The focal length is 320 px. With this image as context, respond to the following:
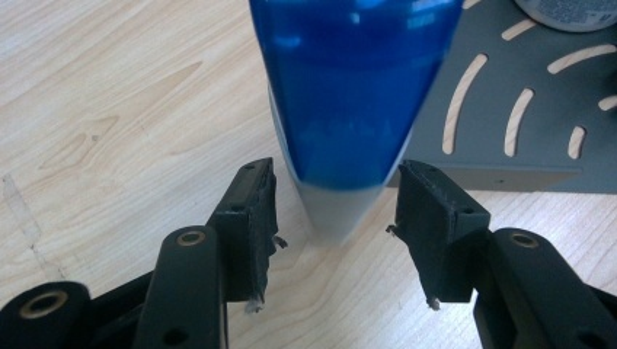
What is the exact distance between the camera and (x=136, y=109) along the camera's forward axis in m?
0.227

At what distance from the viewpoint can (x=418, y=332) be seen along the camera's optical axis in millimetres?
177

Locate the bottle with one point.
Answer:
(349, 109)

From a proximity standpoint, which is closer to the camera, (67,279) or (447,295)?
(447,295)

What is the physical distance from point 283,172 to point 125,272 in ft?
0.376

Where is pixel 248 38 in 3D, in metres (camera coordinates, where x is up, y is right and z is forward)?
(0.105, -0.047, 0.243)

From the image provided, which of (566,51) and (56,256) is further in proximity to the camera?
(566,51)

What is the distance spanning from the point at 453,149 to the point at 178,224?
18.6 cm

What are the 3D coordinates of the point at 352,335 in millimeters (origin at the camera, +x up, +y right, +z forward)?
(-91, 25, 178)

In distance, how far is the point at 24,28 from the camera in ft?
0.832

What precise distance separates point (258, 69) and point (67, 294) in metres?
0.203

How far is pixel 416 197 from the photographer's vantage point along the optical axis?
9.1 cm

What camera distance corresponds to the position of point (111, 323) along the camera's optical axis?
0.202 ft

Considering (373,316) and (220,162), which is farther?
(220,162)

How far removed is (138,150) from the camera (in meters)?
0.217

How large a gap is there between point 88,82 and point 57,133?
0.044 m

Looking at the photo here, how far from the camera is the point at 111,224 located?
20.2cm

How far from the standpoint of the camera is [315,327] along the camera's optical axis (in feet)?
0.590
